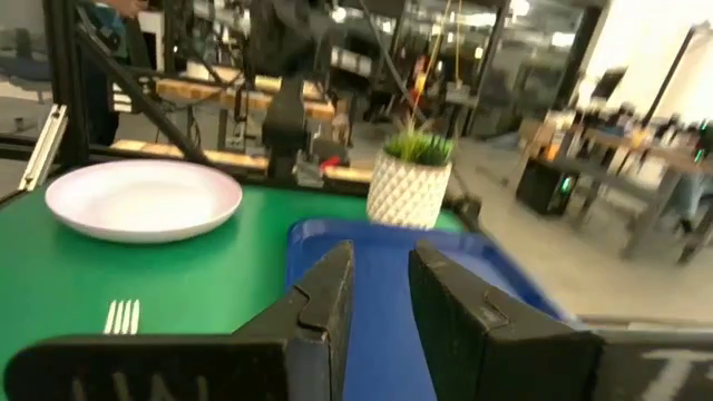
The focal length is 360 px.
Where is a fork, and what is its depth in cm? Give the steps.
Location: (123, 318)
Edge pixels: (107, 317), (138, 317)
Span in the image = 138 − 107 = 31 px
Real span ≈ 2.7 cm
Distance = focal length × real span ÷ span in the image = 360 × 2.7 ÷ 31 = 31.4 cm
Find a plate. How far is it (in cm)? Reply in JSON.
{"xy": [132, 201], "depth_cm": 54.0}
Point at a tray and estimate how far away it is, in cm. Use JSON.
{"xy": [387, 369], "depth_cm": 33.5}
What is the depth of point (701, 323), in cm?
209.9
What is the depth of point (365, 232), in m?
0.566
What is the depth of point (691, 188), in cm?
278.0
